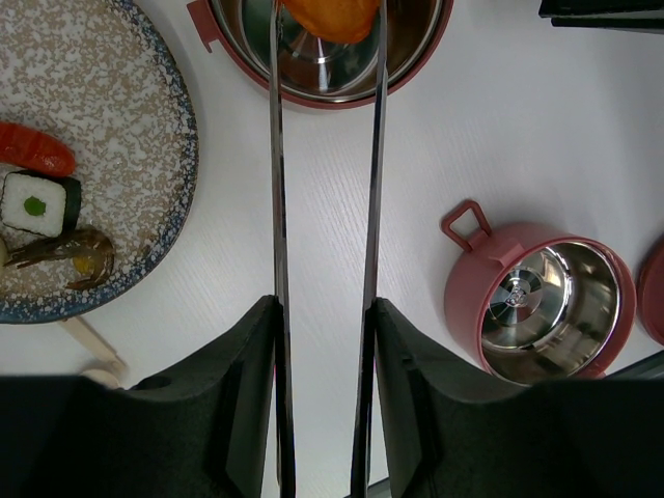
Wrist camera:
[INFO] the counter seen at (446, 136) to the speckled plate seen at (136, 136) dist: 25.0 cm
[INFO] the speckled plate seen at (136, 136) depth estimate: 30.4 cm
[INFO] front-most of the spot at (126, 361), the spot at (237, 70): the spot at (237, 70)
[INFO] lens-to-counter seen at (446, 136) distance: 34.5 cm
[INFO] larger camera distance the spot at (463, 231) or the spot at (219, 49): the spot at (463, 231)
[INFO] Distance (the spot at (237, 70), the spot at (378, 356)): 26.8 cm
[INFO] camera range gap the spot at (30, 185) over the spot at (378, 356): 15.8 cm
[INFO] the spot at (126, 91) z-depth: 29.5 cm
